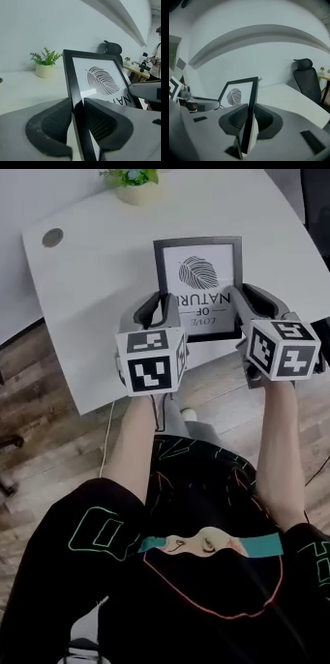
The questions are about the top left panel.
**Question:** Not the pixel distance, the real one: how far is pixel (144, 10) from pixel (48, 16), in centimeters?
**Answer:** Approximately 239.0 cm.

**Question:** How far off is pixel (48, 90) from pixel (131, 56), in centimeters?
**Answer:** Around 258.9 cm, point to point.

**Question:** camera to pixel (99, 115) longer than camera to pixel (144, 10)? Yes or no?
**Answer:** No.

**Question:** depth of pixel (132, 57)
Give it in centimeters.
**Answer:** I'd say 229.1 cm.

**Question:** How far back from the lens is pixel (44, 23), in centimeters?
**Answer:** That's 37.7 cm.

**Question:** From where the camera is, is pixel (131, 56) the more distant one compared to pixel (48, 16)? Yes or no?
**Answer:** Yes.

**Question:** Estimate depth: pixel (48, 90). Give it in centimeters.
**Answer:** About 37.7 cm.

